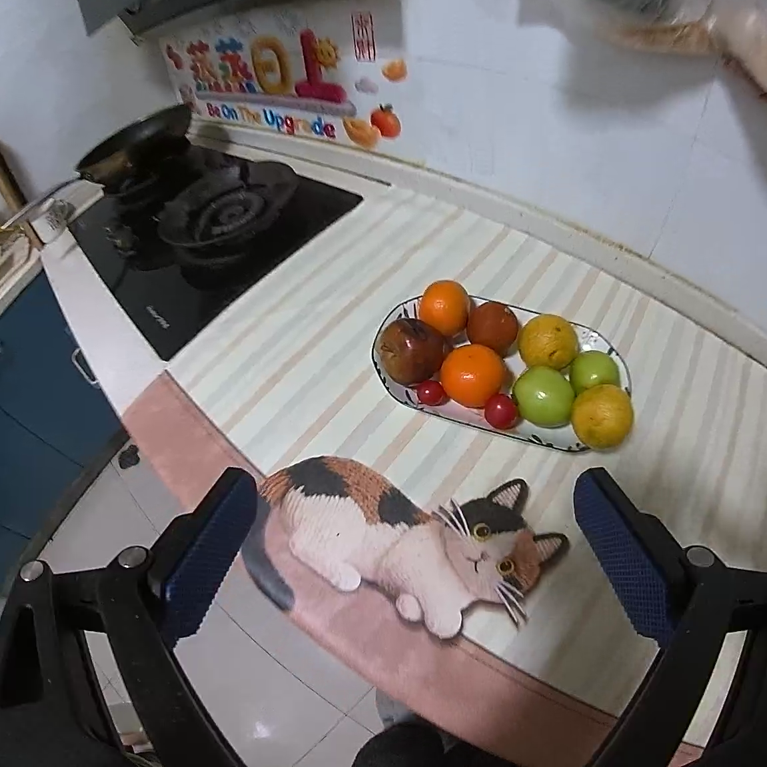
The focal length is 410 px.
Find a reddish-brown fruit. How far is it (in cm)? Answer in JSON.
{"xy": [492, 328], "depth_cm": 40.7}
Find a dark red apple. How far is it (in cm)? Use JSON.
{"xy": [411, 351], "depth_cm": 38.5}
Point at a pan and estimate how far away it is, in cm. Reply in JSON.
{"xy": [134, 149], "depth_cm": 61.1}
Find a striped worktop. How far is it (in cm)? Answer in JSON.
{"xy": [311, 361], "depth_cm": 46.1}
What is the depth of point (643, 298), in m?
0.50
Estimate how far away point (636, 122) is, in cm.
35.9
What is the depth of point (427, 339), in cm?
39.0
